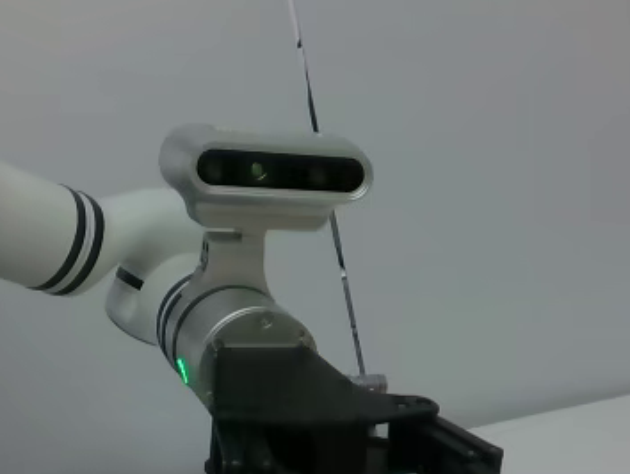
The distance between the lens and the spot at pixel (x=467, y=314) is 894 millimetres.
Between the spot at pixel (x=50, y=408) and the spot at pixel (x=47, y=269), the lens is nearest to the spot at pixel (x=47, y=269).
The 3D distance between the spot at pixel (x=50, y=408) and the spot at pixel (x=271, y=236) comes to 228 millimetres.
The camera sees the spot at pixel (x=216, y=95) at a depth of 852 millimetres.
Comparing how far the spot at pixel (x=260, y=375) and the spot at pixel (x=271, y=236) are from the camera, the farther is the spot at pixel (x=271, y=236).
